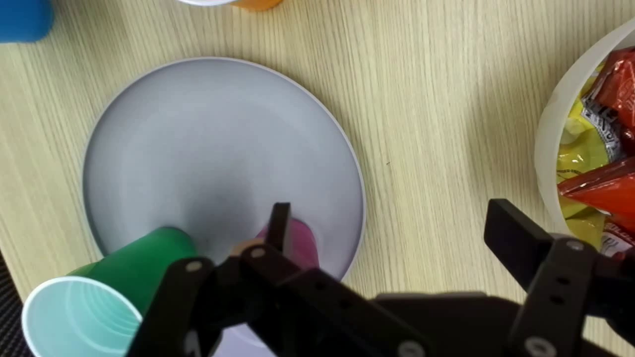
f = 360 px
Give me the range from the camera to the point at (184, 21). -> ~31.1 cm
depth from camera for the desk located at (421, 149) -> ~32.1 cm
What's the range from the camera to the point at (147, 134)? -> ~33.1 cm
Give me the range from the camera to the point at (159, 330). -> ~8.5 cm
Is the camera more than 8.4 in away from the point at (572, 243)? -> no
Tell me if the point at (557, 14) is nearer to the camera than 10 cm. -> no
